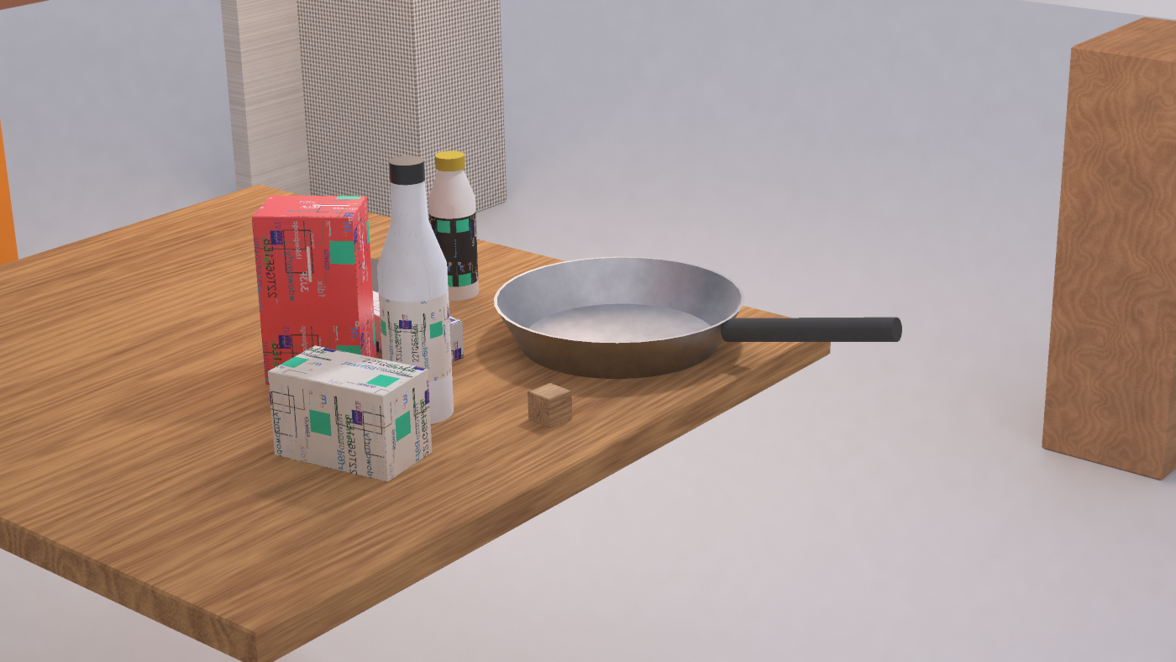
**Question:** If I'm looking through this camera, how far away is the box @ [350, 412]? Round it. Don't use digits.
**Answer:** one hundred fifty-seven centimetres

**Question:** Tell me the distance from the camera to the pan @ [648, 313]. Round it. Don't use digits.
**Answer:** one hundred ninety-two centimetres

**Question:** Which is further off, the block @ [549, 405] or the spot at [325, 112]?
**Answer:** the spot at [325, 112]

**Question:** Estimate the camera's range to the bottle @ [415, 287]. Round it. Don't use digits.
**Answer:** one hundred sixty-four centimetres

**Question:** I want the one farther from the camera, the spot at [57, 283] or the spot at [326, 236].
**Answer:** the spot at [57, 283]

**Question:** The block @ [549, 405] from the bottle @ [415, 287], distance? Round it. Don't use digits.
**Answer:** fifteen centimetres

